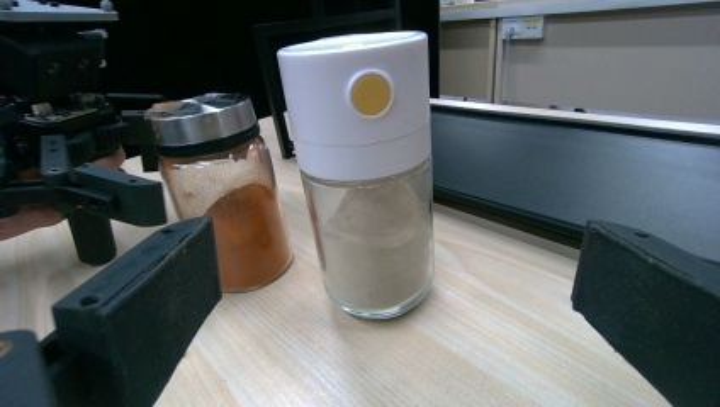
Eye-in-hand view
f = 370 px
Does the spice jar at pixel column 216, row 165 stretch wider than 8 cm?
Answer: No.
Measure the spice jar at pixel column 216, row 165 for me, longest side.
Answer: 11.8 cm.
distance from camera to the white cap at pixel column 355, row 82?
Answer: 13.4 cm.
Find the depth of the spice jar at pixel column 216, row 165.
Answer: 19.5 cm.
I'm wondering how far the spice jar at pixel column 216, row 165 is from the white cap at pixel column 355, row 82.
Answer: 9.9 cm.
